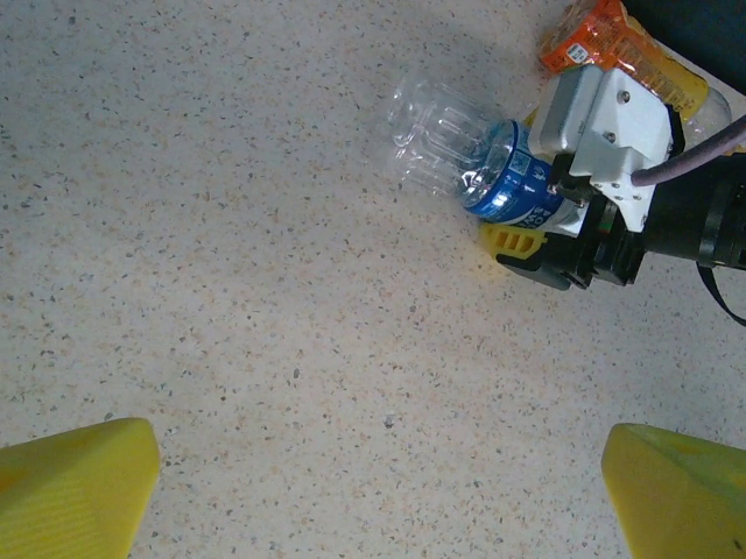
Cutting a strip off one side of this photo to lose the bottle at x=457, y=148 but keep the orange label at x=597, y=34, which side should I cut, right or left?
A. right
B. left
-> B
Sweeping your eyes across the image from left to right, which do you reach first, the bottle at x=457, y=148 or the orange label at x=597, y=34?
A. the bottle
B. the orange label
-> A
